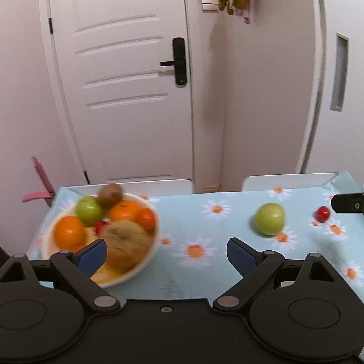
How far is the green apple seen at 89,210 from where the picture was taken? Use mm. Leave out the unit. 327
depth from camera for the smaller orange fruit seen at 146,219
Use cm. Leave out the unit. 30.0
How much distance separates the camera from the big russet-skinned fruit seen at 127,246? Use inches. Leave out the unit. 9.8
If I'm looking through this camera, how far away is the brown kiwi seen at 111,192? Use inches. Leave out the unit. 12.6
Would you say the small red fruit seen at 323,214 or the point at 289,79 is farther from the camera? point at 289,79
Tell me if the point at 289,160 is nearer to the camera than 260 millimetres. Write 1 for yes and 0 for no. 0
